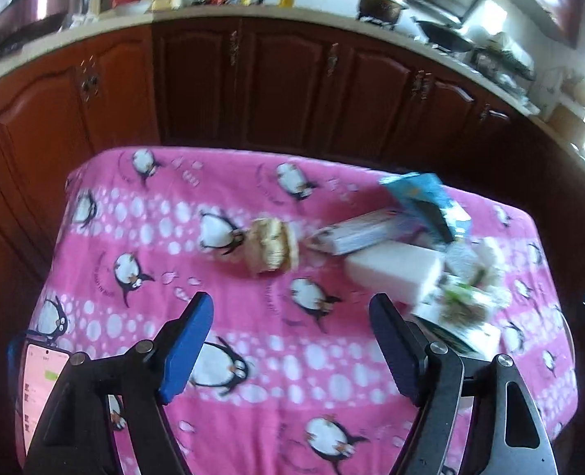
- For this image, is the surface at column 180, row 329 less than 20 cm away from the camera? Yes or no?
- Yes.
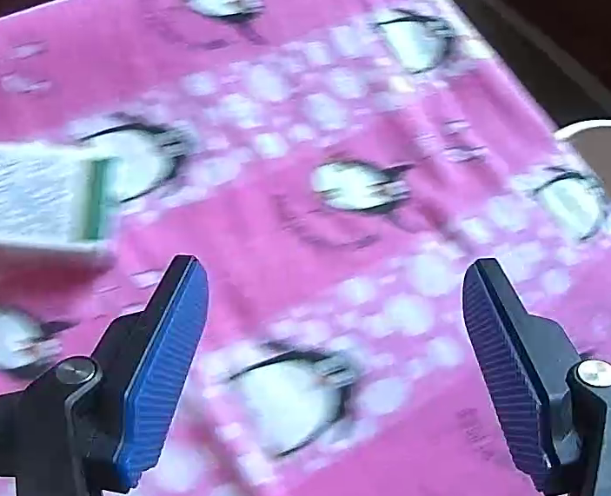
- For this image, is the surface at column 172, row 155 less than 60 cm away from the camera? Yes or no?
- Yes.
